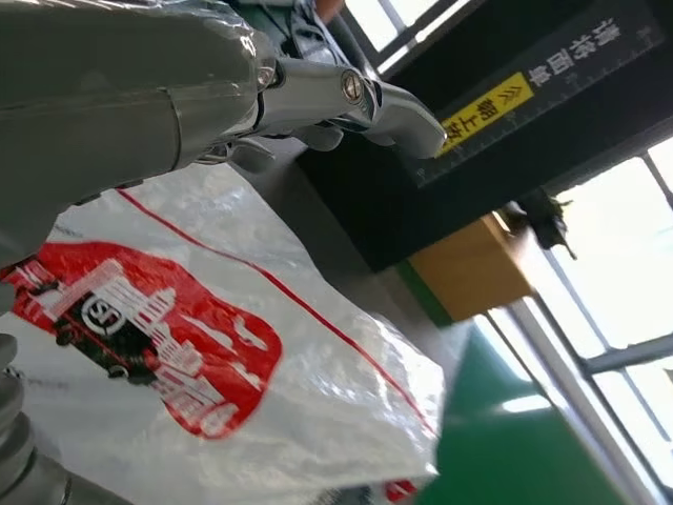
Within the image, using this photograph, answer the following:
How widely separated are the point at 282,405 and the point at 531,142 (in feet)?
0.94

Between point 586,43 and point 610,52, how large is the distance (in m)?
0.02

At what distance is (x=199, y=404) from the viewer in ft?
0.62

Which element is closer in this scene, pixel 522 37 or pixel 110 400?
pixel 110 400

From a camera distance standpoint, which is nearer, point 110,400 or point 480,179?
point 110,400

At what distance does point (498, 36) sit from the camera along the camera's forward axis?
1.137 ft

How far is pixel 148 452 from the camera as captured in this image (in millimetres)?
179

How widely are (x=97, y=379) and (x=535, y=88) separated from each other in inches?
13.73

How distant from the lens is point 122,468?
17.5cm

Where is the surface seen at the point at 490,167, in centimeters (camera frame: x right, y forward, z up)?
(12.9, 38.2, 7.1)

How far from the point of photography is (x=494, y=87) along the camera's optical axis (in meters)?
0.36

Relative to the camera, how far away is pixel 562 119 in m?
0.35

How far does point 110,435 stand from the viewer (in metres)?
0.17

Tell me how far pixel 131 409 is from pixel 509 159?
328 millimetres

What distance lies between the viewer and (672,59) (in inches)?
12.26

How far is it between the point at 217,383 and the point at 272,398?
27 mm

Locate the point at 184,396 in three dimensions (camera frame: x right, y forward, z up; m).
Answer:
(-0.063, 0.185, -0.060)

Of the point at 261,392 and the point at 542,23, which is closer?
the point at 261,392

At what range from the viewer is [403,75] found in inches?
15.19

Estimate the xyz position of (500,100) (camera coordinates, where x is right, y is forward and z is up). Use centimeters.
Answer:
(12.9, 36.1, 12.0)

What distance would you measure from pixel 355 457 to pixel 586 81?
0.31 m
